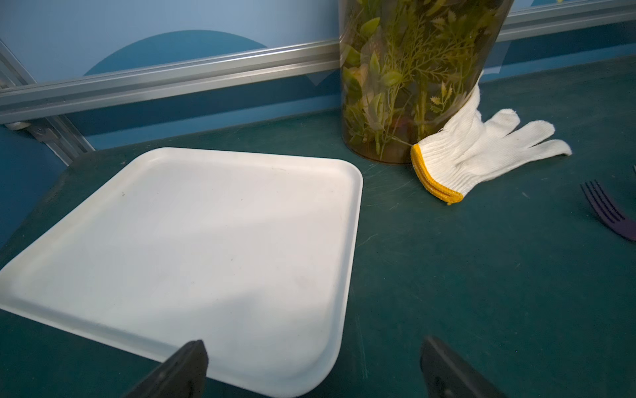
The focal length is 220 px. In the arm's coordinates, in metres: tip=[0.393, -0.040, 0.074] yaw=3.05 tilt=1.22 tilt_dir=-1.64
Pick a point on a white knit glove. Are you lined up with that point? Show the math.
White knit glove: at (473, 151)
Spot straight below the gripper: (321, 371)
Offset right in the picture ~ 0.184 m
Offset up in the picture ~ 0.198 m
Picture right, in the arm's axes = (cos(yaw), sin(yaw)) = (cos(3.05), sin(3.05)) = (-0.996, 0.091)
Picture up, in the arm's axes = (-sin(yaw), cos(yaw)) = (-0.091, -0.996)
Move = offset right * picture right + offset up * picture up = 0.184 * (-0.996, 0.091) + 0.198 * (-0.091, -0.996) = (-0.201, -0.180) m
Goal = tip + move = (0.393, -0.040) + (-0.201, -0.180) = (0.192, -0.220) m
Distance to move = sqrt((-0.201)**2 + (-0.180)**2) = 0.270 m
Lined up (within 0.02 m)? 0.270 >= 0.02, so no
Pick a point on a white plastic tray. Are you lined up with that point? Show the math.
White plastic tray: at (206, 247)
Spot straight below the gripper: (321, 371)
Offset right in the picture ~ -0.107 m
Offset up in the picture ~ 0.095 m
Picture right, in the arm's axes = (cos(yaw), sin(yaw)) = (cos(3.05), sin(3.05)) = (-0.996, 0.091)
Picture up, in the arm's axes = (-sin(yaw), cos(yaw)) = (-0.091, -0.996)
Move = offset right * picture right + offset up * picture up = -0.107 * (-0.996, 0.091) + 0.095 * (-0.091, -0.996) = (0.098, -0.104) m
Goal = tip + move = (0.393, -0.040) + (0.098, -0.104) = (0.491, -0.144) m
Distance to move = sqrt(0.098**2 + (-0.104)**2) = 0.143 m
Lined up (within 0.02 m)? 0.143 >= 0.02, so no
